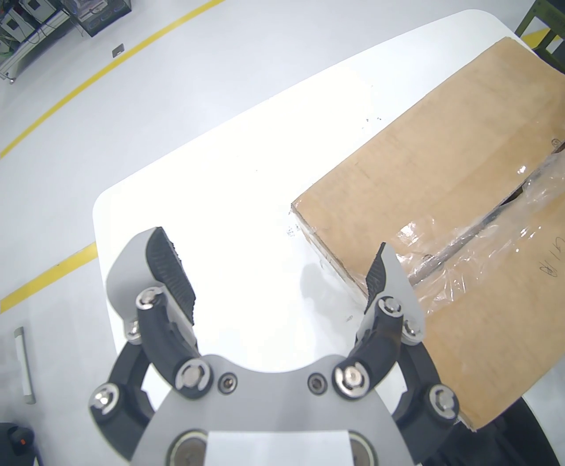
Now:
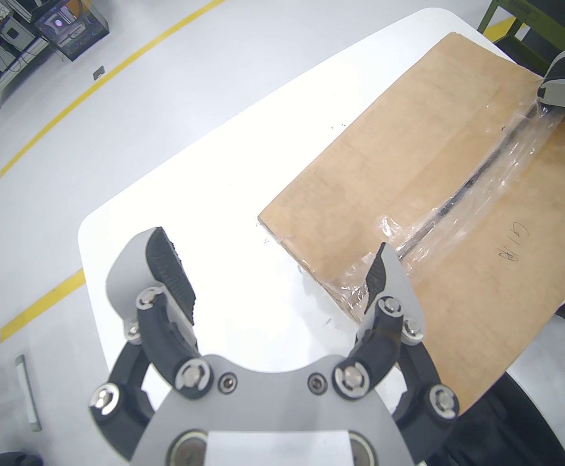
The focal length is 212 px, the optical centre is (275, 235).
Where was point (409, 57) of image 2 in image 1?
[449, 57]
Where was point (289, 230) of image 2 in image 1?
[325, 222]
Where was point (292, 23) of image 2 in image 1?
[321, 14]
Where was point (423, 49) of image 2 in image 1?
[463, 51]
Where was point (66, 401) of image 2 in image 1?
[63, 374]
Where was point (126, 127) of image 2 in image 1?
[143, 107]
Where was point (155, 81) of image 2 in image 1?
[175, 62]
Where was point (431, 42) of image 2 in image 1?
[472, 45]
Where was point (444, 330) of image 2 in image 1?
[480, 340]
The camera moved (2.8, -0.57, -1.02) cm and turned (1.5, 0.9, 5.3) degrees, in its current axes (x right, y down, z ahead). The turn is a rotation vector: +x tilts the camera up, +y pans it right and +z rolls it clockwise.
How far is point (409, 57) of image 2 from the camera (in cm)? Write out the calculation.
Match in image 1: (449, 57)
Lens distortion: too large to triangulate
Depth: about 39.1 cm
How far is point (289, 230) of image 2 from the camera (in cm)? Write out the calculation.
Match in image 1: (325, 222)
Lens distortion: small
Without the rotation = (325, 222) rotated by (-1.5, -0.9, -5.3) degrees = (320, 223)
Disparity in x = 320 - 289 = 31 px
Pixels from centre = 320 - 275 = 45 px
Depth = (focal length * move right - pixels from centre * move ahead) / disparity = (212 * 2.8 - 45 * (-1.02)) / 31 = (593.6 - (-45.9)) / 31 = 639.5 / 31 = 20.6 cm
